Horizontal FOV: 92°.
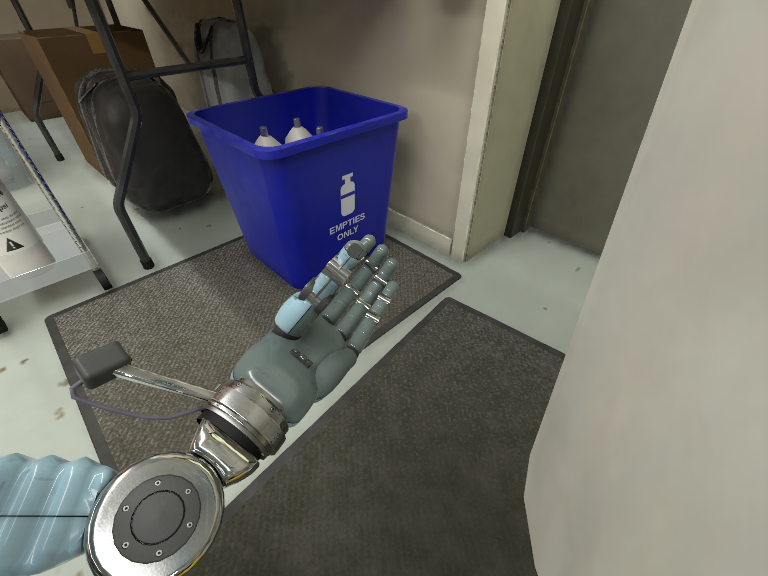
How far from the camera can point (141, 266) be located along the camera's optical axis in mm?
1095

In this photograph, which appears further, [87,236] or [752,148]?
[87,236]

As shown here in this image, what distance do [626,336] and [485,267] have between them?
1.020 m

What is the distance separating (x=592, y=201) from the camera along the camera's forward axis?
1061 millimetres

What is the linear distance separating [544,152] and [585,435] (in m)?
1.120

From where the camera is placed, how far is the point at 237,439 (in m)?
0.241

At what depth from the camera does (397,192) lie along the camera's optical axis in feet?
3.878

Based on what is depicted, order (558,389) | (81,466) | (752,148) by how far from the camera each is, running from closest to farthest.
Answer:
1. (752,148)
2. (558,389)
3. (81,466)

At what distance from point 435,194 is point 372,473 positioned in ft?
2.469

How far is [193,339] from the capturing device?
868 mm

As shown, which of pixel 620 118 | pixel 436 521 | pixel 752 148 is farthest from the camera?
pixel 620 118

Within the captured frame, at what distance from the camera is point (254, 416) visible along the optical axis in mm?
245

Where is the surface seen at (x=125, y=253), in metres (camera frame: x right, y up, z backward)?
(-0.803, 0.107, -1.146)

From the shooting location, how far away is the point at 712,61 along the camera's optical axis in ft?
0.291

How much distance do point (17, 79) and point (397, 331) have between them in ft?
8.822

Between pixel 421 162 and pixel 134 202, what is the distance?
0.978m

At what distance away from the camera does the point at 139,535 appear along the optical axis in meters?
0.193

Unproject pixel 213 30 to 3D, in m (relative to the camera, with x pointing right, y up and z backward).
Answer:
(-0.531, 0.803, -1.150)

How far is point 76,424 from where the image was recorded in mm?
710

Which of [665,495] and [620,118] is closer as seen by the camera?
[665,495]

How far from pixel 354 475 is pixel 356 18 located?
1.099 metres

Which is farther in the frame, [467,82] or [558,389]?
[467,82]

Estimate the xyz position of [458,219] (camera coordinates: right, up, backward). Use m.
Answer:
(0.208, 0.192, -1.032)
